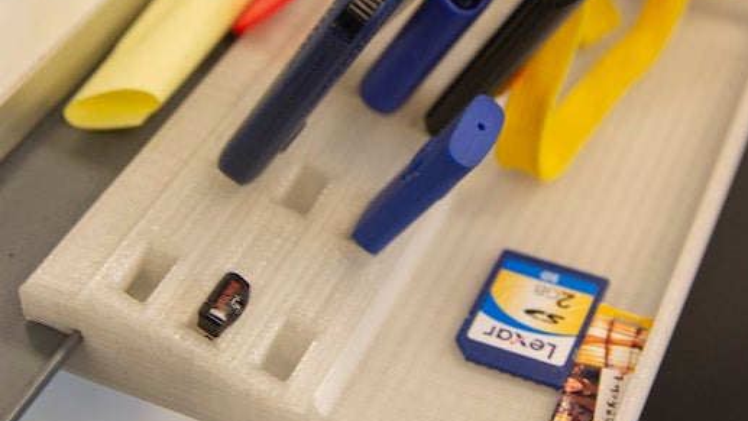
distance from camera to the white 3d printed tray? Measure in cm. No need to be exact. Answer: Around 44 cm.
